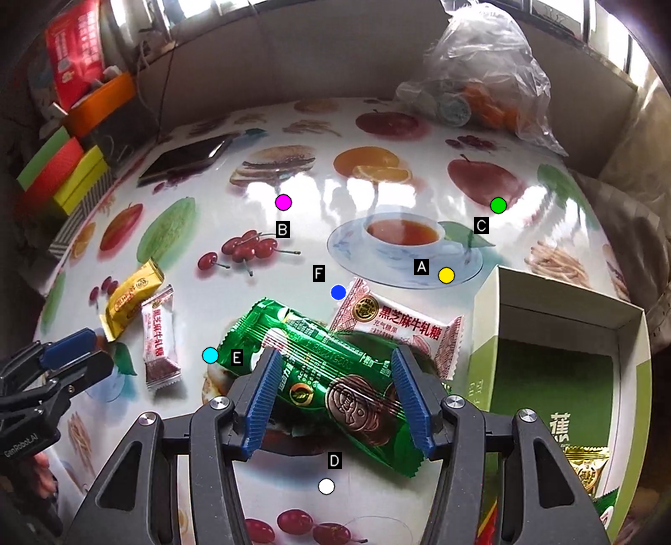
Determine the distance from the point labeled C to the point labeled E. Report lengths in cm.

25.4

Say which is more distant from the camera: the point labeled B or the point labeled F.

point labeled B

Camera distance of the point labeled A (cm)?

15.8

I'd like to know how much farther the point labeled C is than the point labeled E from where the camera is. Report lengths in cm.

3.6

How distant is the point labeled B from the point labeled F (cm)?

10.4

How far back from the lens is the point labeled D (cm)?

10.4

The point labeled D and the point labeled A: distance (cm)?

14.5

